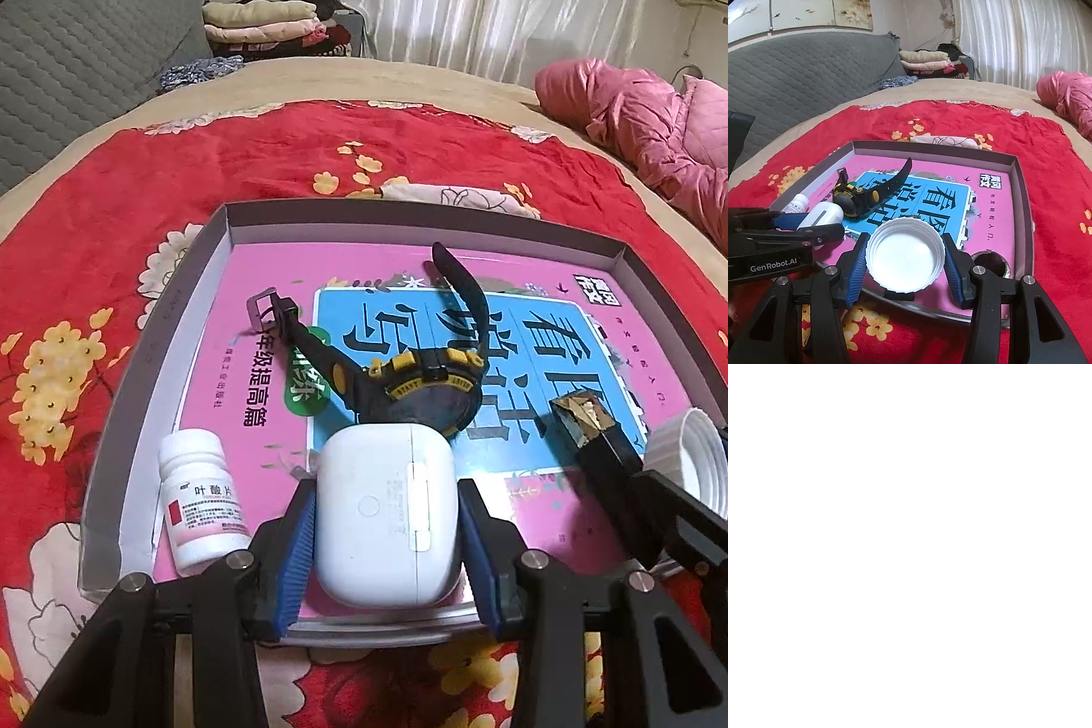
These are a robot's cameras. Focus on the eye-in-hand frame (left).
- the white earbud case near (387, 516) how wide
(Unit: inches)
- approx. 1.6 inches
- Which one is less deep in the scene, the white earbud case near (387, 516) or the grey box tray near (165, 333)?
- the white earbud case
- From the camera, how far is the white pill bottle near (203, 501)? (Unit: inches)
- approx. 3.9 inches
